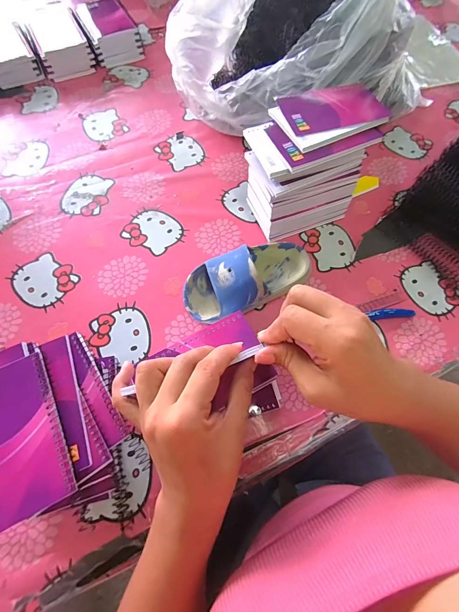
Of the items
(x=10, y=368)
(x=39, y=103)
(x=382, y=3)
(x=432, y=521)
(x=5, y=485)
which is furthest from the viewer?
(x=39, y=103)

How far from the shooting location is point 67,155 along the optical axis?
522mm

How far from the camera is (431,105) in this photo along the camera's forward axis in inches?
22.32

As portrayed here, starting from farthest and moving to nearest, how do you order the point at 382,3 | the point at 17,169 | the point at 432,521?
the point at 17,169 → the point at 382,3 → the point at 432,521

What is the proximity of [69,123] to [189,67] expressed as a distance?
258mm

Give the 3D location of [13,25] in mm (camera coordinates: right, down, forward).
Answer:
(-428, -556, 594)

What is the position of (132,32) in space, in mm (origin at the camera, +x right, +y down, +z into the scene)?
(-193, -546, 590)

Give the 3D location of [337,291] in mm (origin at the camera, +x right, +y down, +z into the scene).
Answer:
(150, -21, 427)

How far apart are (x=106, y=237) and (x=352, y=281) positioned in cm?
36.4

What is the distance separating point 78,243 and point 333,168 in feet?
1.218

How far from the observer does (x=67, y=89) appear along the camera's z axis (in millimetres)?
586

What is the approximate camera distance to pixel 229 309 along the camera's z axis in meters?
0.386

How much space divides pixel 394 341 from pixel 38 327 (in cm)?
46.2

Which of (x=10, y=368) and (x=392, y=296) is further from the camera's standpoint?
(x=392, y=296)

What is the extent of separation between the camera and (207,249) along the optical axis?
455mm

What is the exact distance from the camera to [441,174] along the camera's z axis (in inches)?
17.46

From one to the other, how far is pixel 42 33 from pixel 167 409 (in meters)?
0.734

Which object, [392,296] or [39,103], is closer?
[392,296]

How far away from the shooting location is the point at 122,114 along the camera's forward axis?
559mm

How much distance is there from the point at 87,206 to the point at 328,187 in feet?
1.195

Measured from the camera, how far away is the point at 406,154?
1.735 ft

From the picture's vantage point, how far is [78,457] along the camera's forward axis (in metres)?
0.301
